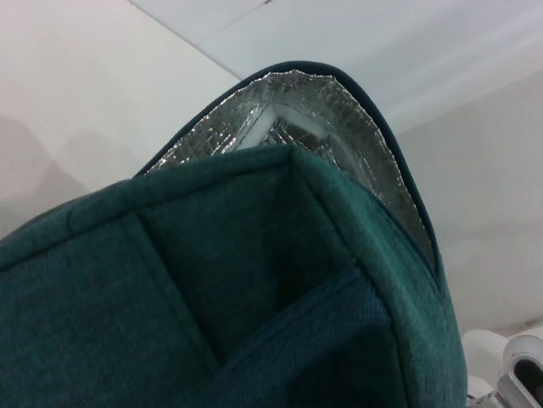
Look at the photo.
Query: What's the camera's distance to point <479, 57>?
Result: 3.6 feet.
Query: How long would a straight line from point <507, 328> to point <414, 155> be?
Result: 2.0 feet.
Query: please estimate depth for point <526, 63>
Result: 4.2 feet.
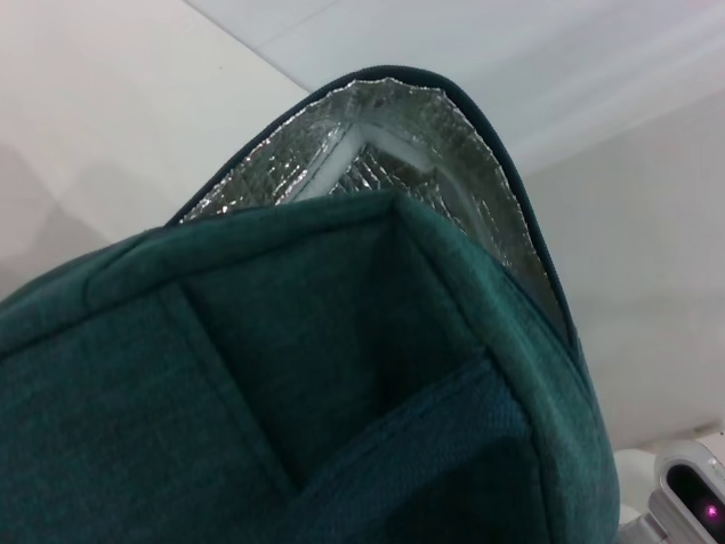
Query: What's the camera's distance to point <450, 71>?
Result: 2.7 feet.
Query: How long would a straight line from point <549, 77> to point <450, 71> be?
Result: 0.7 feet.
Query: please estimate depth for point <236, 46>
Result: 2.0 feet.
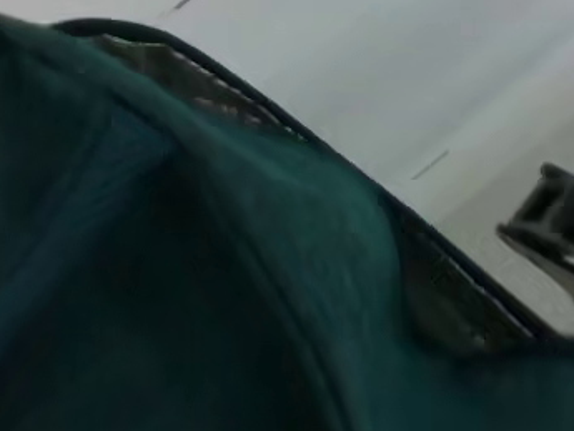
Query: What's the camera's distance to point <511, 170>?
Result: 5.2 feet.
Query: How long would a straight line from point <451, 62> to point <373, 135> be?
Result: 0.4 feet.
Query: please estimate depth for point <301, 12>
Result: 2.6 feet.
